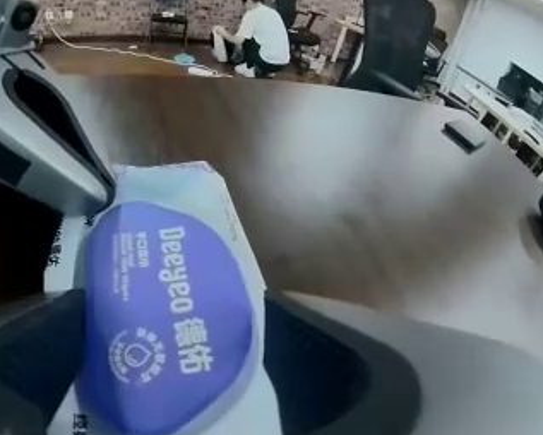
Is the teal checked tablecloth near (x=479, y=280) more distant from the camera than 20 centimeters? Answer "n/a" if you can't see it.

n/a

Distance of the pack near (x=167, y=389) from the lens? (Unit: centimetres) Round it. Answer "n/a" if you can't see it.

8

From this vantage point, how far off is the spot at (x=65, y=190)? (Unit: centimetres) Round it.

9

